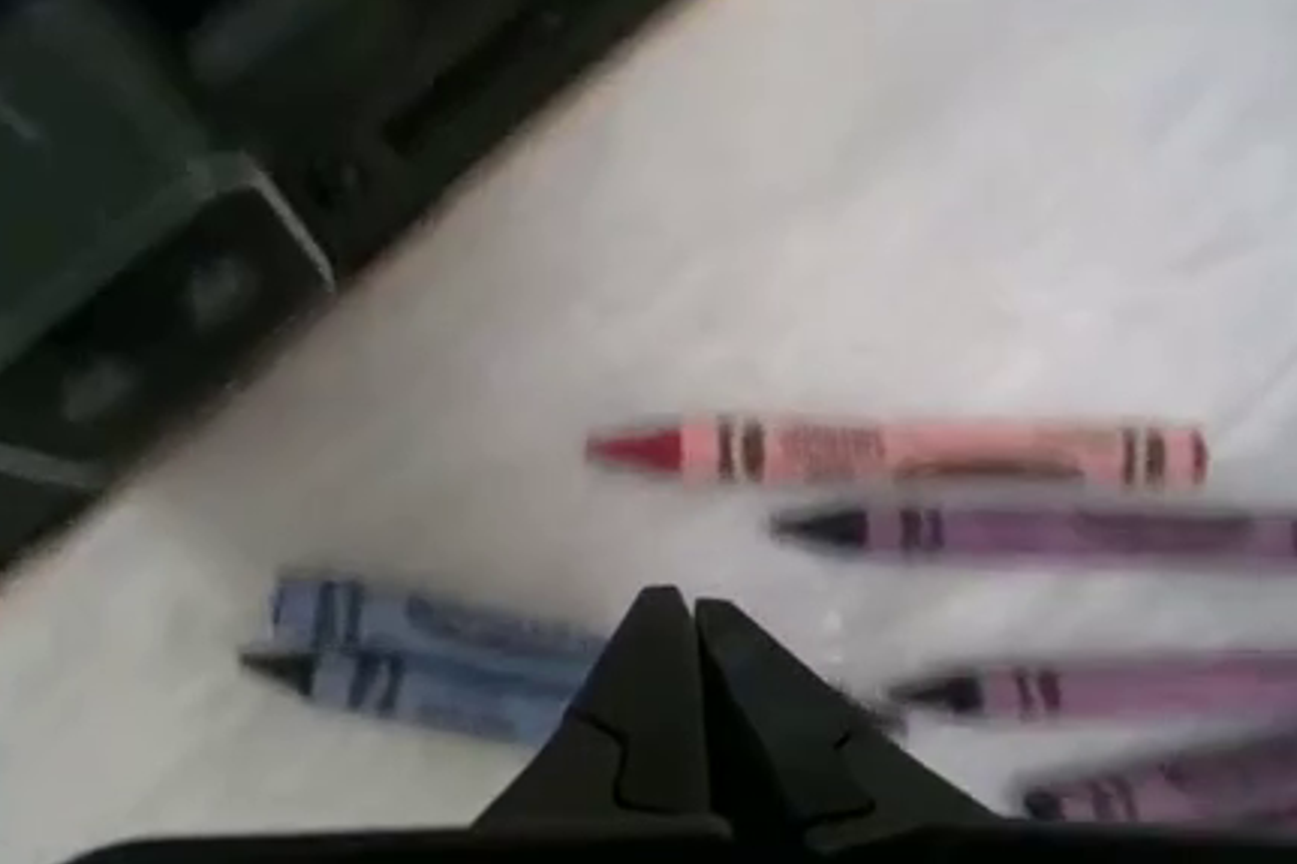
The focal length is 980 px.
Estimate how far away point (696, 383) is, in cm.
15.5
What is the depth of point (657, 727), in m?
0.073
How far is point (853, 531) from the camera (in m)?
0.154
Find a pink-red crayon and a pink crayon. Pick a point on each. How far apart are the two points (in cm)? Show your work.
Pink-red crayon: at (729, 447), depth ~ 15.3 cm
Pink crayon: at (1253, 778), depth ~ 15.6 cm
Gap across the image ~ 10.0 cm
Depth gap = 15.6 - 15.3 = 0.3 cm
Total distance = sqrt(gap across the image**2 + depth gap**2) = sqrt(10.0**2 + 0.3**2) = 10.0 cm
